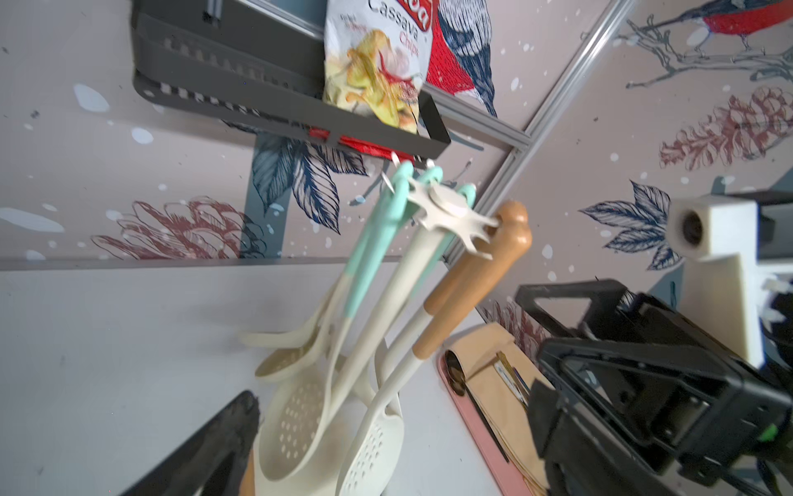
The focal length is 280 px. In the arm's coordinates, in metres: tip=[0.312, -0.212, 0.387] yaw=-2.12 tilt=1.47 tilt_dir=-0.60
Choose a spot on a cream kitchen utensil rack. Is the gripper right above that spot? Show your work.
Cream kitchen utensil rack: pixel (446, 215)
Where the gripper would land: below the image
Error right in the image: about 0.024 m
Error up in the image: about 0.100 m
Image right, in the arm's axes = (cos(yaw), sin(yaw)) = (cos(-2.12), sin(-2.12)) = (-0.522, -0.853)
Image up, in the arm's axes = (-sin(yaw), cos(yaw)) = (0.853, -0.522)
Move = error right * image right + error up * image up = 0.024 * (-0.522, -0.853) + 0.100 * (0.853, -0.522) = (0.073, -0.073) m
Target = tip + move = (0.312, -0.212) + (0.073, -0.073) = (0.385, -0.285) m
Length of the move = sqrt(0.073^2 + (-0.073)^2) = 0.103 m
Lined up (within 0.02 m)? 0.103 >= 0.02, so no
